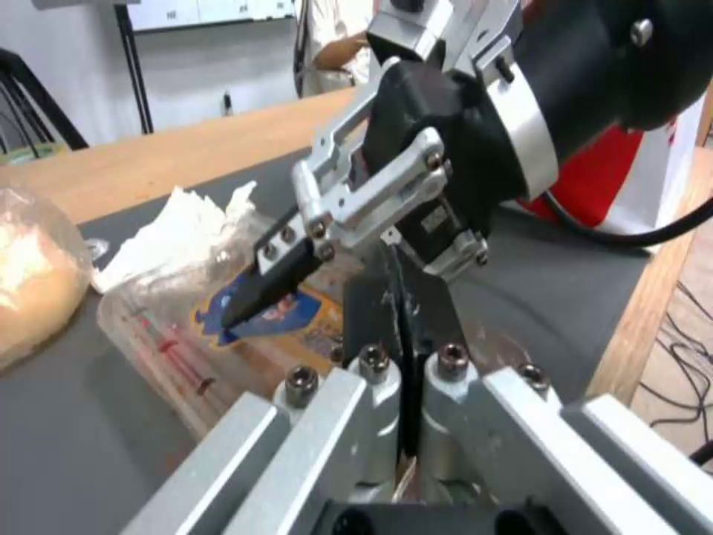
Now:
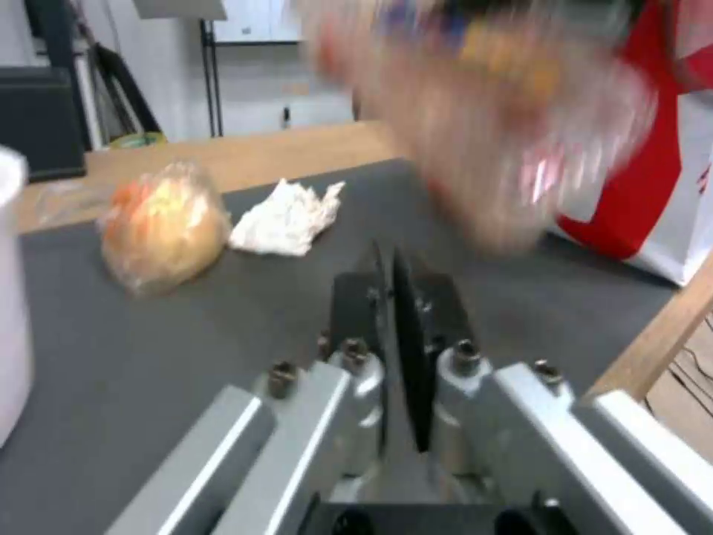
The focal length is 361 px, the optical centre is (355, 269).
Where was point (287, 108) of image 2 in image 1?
[227, 94]
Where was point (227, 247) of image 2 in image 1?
[93, 291]
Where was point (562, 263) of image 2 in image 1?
[521, 244]
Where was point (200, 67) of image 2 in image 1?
[122, 60]
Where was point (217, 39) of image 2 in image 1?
[136, 27]
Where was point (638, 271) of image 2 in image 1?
[605, 241]
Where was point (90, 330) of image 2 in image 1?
out of view
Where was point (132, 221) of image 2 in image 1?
out of view
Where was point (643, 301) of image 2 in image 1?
[616, 280]
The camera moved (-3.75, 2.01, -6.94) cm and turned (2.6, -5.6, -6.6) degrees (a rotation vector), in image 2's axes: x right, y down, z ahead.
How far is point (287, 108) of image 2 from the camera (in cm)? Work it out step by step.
Match in image 1: (227, 94)
Lens distortion: small, but non-square pixels can throw off triangulation
Estimated depth ≈ 304.1 cm
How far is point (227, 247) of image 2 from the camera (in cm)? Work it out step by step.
Match in image 1: (93, 291)
Lens distortion: small
With the camera's turn undone = (93, 291) rotated by (-2.6, 5.6, 6.6) degrees = (141, 279)
Parallax in x = 141 − 227 = -86 px
Pixels from centre = 141 − 355 = -214 px
Depth = (focal length × move right − pixels from centre × move ahead) ÷ parallax = (361 × (-3.75) − (-214) × (-6.94)) ÷ (-86) = (-1353.75 − 1485.16) ÷ (-86) = -2838.91 ÷ (-86) = 33.0 cm
